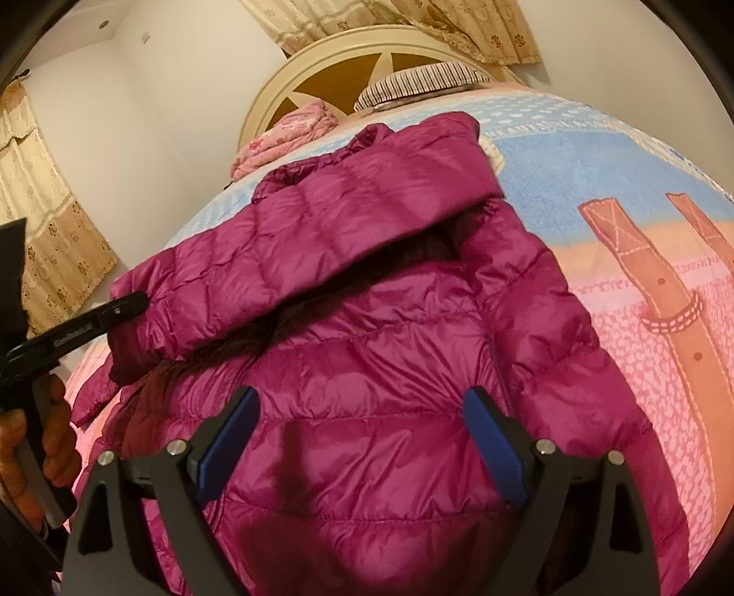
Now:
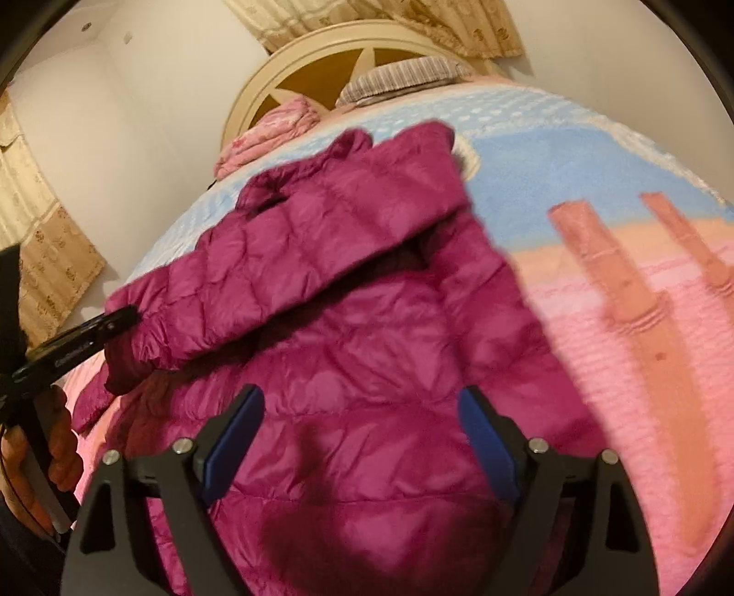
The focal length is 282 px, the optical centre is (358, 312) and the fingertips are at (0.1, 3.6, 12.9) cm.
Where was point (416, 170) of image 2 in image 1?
[444, 156]
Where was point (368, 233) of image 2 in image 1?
[391, 214]
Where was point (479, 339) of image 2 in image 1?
[520, 336]
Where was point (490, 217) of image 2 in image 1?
[520, 211]
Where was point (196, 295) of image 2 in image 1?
[201, 278]
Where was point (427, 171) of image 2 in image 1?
[456, 158]
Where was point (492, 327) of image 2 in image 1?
[534, 322]
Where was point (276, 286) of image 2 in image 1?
[288, 267]
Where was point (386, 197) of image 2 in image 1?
[412, 179]
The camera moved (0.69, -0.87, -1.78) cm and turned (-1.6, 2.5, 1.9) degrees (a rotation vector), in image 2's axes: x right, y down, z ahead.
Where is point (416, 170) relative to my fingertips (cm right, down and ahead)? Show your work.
Same point in image 1: (444, 156)
Lens distortion: too large to triangulate
Depth by eye ≈ 18.4 cm
Right of the camera ≈ 4.2 cm
Down from the camera ≈ -10.3 cm
Offset = (right, down, depth) − fingertips = (4.2, -10.3, 18.4) − (0.1, 3.6, 12.9) = (4.1, -13.9, 5.5) cm
Between the fingers? no
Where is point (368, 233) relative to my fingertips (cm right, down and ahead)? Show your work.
Same point in image 1: (391, 214)
Lens distortion: too large to triangulate
Depth by eye ≈ 16.4 cm
Right of the camera = (x − centre x) × depth / focal length = (368 − 358) × 16.4 / 282 = 0.6 cm
Down from the camera = (y − centre y) × depth / focal length = (233 − 312) × 16.4 / 282 = -4.6 cm
Offset = (right, down, depth) − fingertips = (0.6, -4.6, 16.4) − (0.1, 3.6, 12.9) = (0.5, -8.2, 3.5) cm
Between the fingers? no
